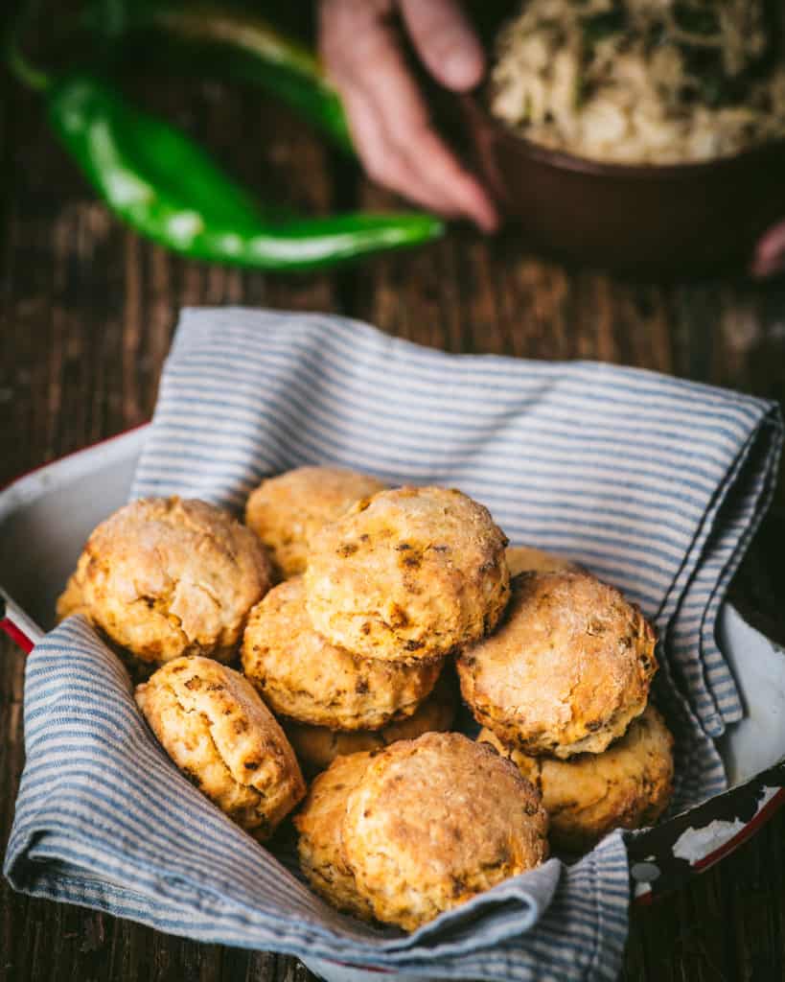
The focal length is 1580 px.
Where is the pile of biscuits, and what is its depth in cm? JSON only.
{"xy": [381, 684], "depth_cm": 48.0}
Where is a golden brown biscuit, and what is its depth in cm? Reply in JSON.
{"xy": [170, 578], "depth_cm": 49.4}
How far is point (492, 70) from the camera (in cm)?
72.4
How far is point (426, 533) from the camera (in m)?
0.47
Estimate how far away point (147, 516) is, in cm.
51.3
